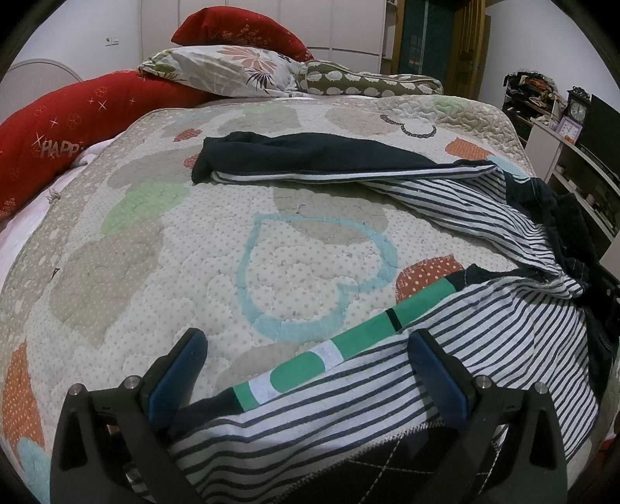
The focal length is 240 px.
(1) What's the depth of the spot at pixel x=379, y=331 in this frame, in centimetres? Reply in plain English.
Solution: The estimated depth of the spot at pixel x=379, y=331 from the camera is 10.5 cm.
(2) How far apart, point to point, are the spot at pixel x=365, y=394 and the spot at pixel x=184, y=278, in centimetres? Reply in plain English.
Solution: distance from the spot at pixel x=365, y=394 to the spot at pixel x=184, y=278 is roughly 11.0 cm
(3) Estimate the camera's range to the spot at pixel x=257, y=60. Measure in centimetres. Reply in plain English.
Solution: The image puts the spot at pixel x=257, y=60 at a depth of 46.9 cm.
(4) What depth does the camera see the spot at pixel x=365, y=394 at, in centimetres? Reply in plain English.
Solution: The scene depth at the spot at pixel x=365, y=394 is 8.5 cm.
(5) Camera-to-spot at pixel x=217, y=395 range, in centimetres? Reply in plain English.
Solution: Looking through the camera, the spot at pixel x=217, y=395 is about 8.2 cm away.
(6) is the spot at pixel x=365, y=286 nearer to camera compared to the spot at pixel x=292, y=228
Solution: Yes
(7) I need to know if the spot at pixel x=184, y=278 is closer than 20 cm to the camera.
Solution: Yes
